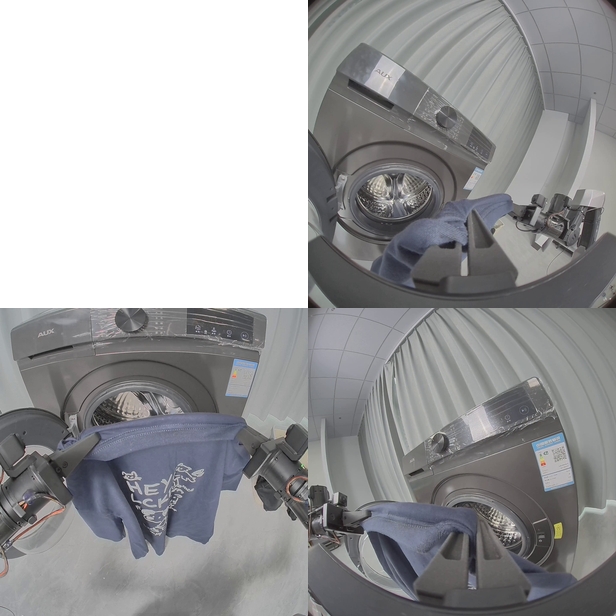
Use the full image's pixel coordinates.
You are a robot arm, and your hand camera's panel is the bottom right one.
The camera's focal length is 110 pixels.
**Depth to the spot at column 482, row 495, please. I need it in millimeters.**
About 299 mm.

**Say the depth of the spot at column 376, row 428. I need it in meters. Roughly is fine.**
About 1.59 m.

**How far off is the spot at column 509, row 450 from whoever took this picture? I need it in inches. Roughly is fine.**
About 9 in.

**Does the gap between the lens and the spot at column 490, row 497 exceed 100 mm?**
Yes.

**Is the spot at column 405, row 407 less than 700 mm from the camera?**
No.

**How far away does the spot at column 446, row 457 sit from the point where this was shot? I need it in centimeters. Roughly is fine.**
About 32 cm.

